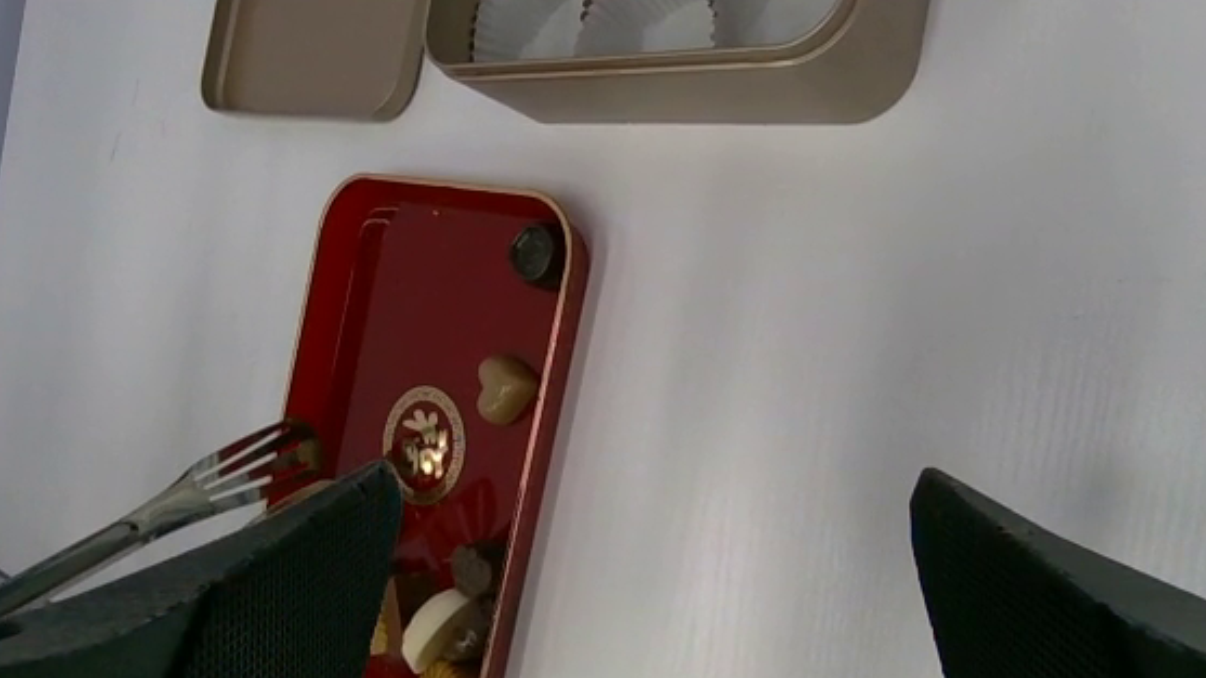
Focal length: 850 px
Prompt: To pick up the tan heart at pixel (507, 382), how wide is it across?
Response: Looks like 2.4 cm.

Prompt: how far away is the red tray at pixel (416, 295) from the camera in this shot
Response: Close to 40.5 cm.

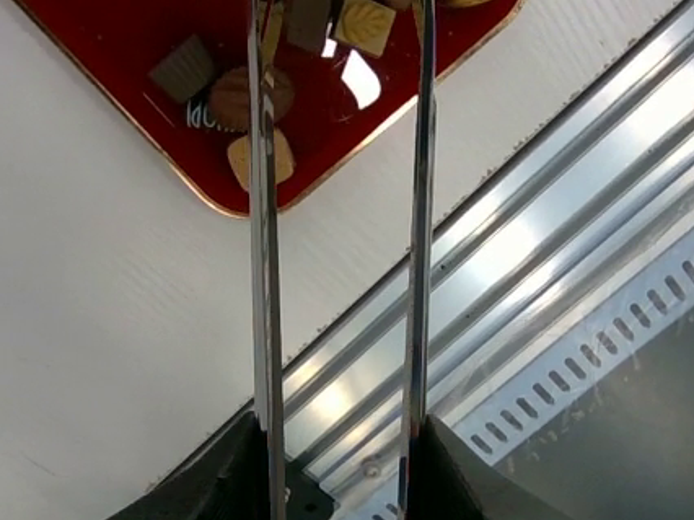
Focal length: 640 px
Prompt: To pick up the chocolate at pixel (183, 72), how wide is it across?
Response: Looks like 2.3 cm.

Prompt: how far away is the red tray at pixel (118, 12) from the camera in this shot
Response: Close to 25.2 cm.

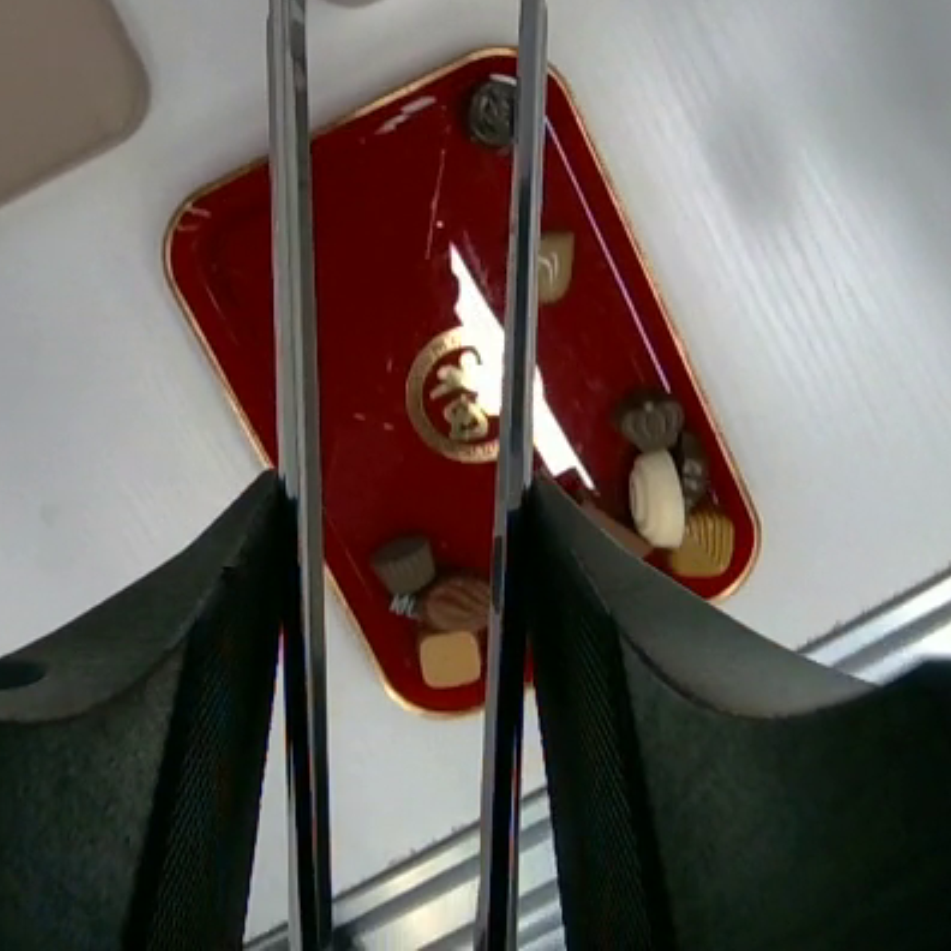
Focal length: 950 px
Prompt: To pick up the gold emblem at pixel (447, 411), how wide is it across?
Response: Looks like 3.0 cm.

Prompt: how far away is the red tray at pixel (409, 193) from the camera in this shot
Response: Close to 37.0 cm.

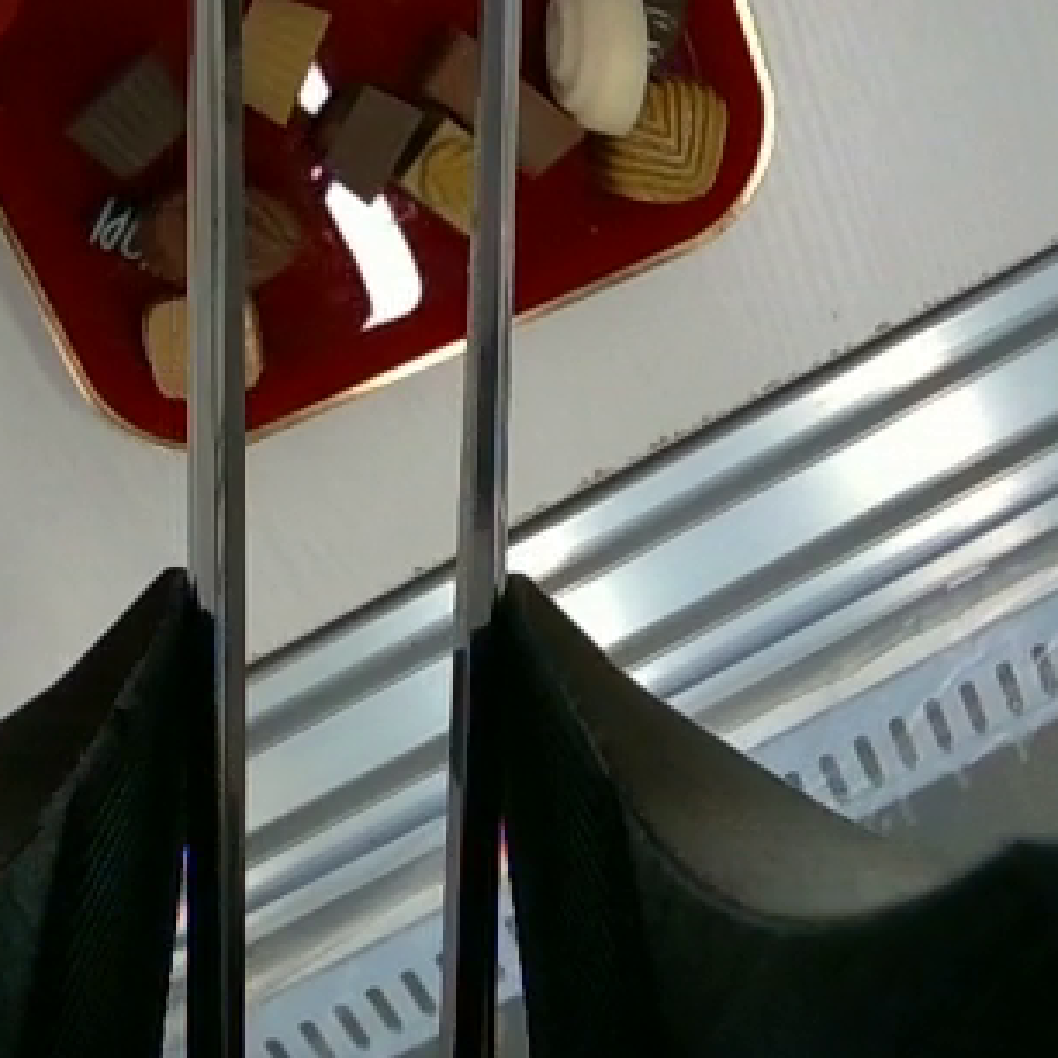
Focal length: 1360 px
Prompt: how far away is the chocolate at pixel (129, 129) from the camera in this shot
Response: Close to 28.9 cm.

